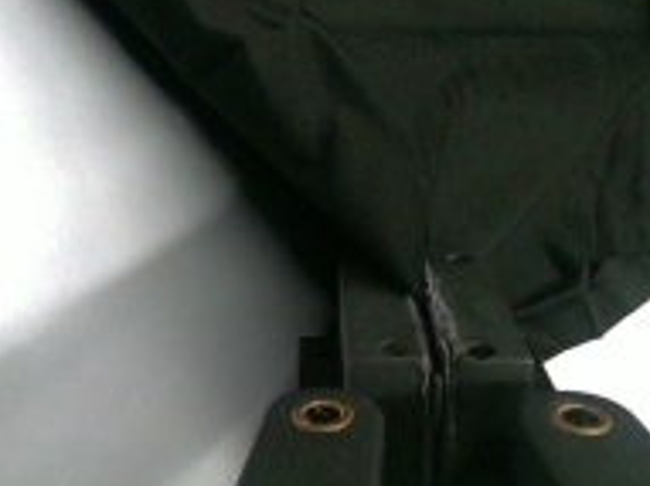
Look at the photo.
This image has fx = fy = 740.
In terms of distance to the camera, between the shorts at (386, 32) and the surface at (185, 22) the larger belongs to the shorts at (386, 32).
The estimated depth of the surface at (525, 59) from the camera is 0.169 m.
Between the surface at (355, 18) and the surface at (185, 402), the lens is nearest to the surface at (185, 402).
Of the surface at (437, 433) and the surface at (318, 103), the more remote from the camera is the surface at (318, 103).
The vector from the surface at (185, 402) to the shorts at (386, 32) has a length of 0.083 m.
The z-distance from the camera to the surface at (454, 229) is 0.141 m.
